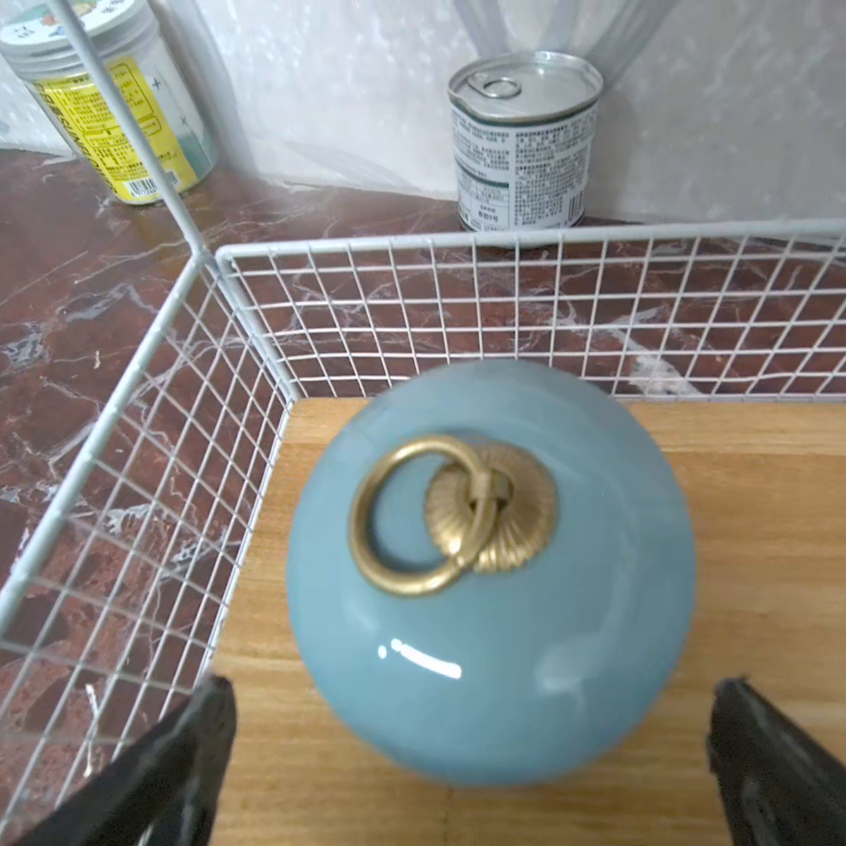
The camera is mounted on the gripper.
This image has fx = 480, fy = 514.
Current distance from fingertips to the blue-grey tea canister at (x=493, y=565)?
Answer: 3.8 centimetres, roughly.
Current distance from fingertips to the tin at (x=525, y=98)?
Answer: 23.7 centimetres, roughly.
